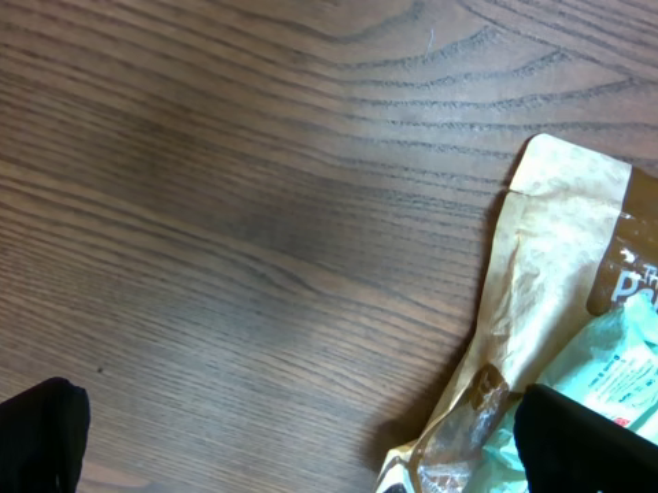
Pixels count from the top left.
- how far left-right is the snack bag at x=609, y=237 relative to the hand
Use m.
- right by 0.135 meters
- How far past the fingertips, in the pointing direction, is the snack bag at x=609, y=237 (m)?
- 0.101 meters
